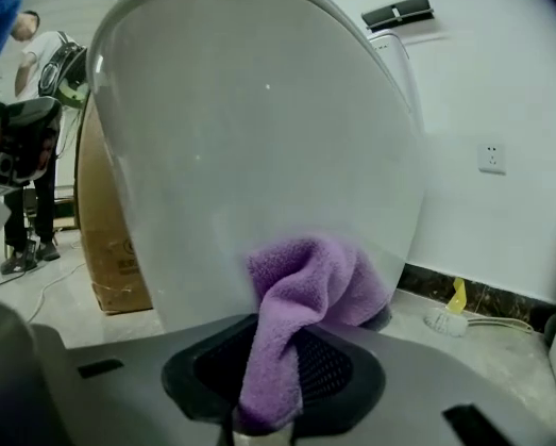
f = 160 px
Pixel (138, 303) appears at a camera distance of 28.9 cm.
In camera coordinates, pixel (125, 277) has a depth of 27.7 cm.
Relative to the camera, pixel (405, 326) sits at a depth of 29.8 cm.
The direct distance between pixel (125, 277) and pixel (405, 326) works out to 69.5 cm.
The camera sees pixel (404, 312) at a depth of 34.8 cm.
The range from the camera to pixel (416, 288) is 41.7 cm.
